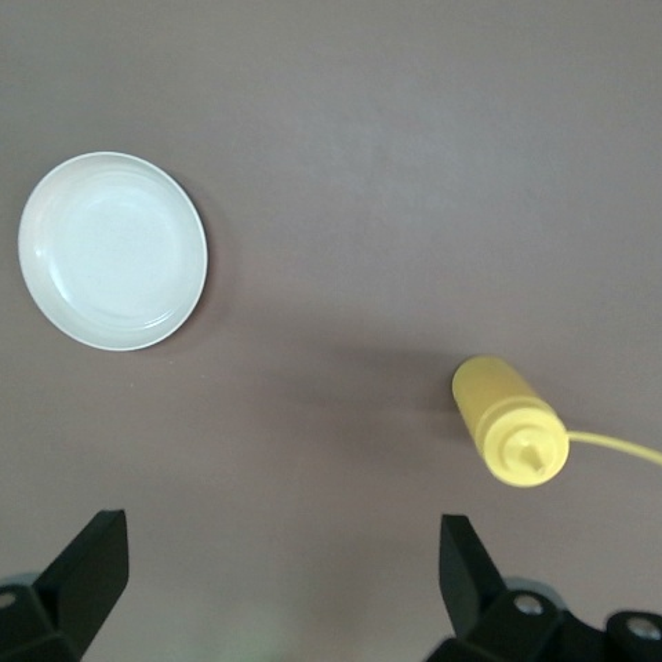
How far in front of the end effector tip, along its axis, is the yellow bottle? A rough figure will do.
About 210 mm.
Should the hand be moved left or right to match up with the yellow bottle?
Right.
